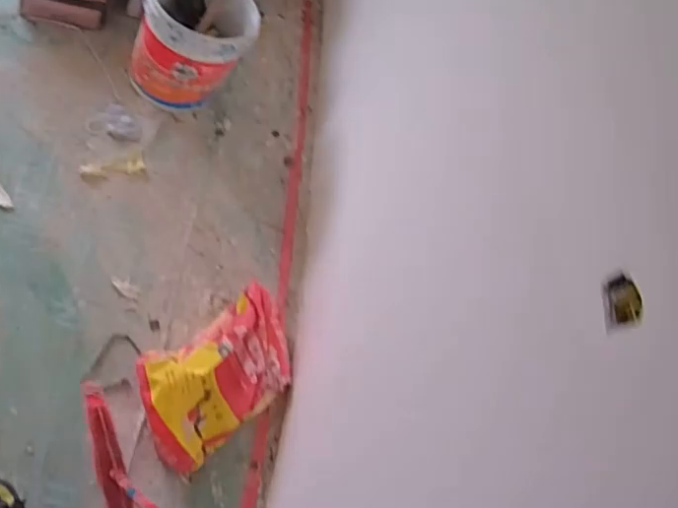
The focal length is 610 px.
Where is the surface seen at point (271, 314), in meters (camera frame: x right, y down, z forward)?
(-0.182, 0.163, 1.618)

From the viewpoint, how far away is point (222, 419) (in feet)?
4.790

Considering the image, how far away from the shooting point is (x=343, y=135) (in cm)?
189.4

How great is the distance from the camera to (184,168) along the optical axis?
1738mm

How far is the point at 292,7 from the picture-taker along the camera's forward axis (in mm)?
2358

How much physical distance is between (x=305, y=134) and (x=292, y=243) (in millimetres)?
465

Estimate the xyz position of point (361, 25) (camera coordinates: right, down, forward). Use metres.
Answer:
(0.122, -0.777, 1.992)

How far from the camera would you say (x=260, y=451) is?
1.515 meters

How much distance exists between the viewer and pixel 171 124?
1776 mm

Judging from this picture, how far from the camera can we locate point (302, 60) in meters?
2.225

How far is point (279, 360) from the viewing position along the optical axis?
1.597 metres

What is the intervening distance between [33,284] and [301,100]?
1.196 m

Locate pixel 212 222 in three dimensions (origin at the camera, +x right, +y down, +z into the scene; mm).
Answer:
(-363, -93, 1723)

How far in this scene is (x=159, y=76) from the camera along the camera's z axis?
1.650 m
